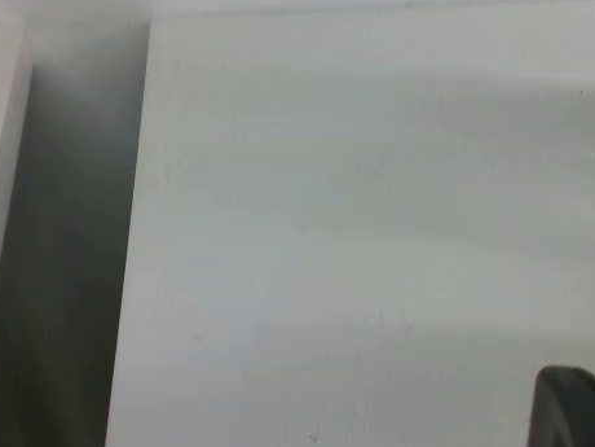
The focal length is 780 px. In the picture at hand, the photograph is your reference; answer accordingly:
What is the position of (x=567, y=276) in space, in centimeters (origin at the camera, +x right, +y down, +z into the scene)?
(12.5, 2.5, 36.6)

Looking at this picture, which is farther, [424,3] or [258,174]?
[424,3]

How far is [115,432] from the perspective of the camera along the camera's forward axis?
0.298m

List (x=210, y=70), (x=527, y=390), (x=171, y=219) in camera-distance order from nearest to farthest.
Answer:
(x=527, y=390) → (x=171, y=219) → (x=210, y=70)

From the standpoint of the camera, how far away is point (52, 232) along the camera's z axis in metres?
0.648

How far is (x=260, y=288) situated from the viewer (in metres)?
0.358

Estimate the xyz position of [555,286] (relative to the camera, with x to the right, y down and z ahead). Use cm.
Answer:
(11.8, 2.9, 36.0)

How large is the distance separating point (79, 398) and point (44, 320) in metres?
0.091

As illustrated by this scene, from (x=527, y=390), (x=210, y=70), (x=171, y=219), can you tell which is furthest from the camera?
(x=210, y=70)

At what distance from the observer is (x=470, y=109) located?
478 mm

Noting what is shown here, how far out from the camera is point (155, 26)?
0.556 m

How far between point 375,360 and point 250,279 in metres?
0.072

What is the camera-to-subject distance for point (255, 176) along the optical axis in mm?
422

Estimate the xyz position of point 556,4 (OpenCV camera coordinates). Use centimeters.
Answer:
(19.3, -16.3, 59.1)

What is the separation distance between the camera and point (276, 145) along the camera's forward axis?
0.446 m

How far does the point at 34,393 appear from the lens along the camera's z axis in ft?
2.286

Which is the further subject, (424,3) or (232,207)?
(424,3)

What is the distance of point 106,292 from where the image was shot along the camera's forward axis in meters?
0.698

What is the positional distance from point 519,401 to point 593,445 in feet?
0.774

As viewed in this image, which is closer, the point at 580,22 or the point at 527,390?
the point at 527,390

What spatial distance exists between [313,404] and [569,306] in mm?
127

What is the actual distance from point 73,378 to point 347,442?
1.723 ft

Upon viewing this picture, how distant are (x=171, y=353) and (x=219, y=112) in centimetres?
18.8
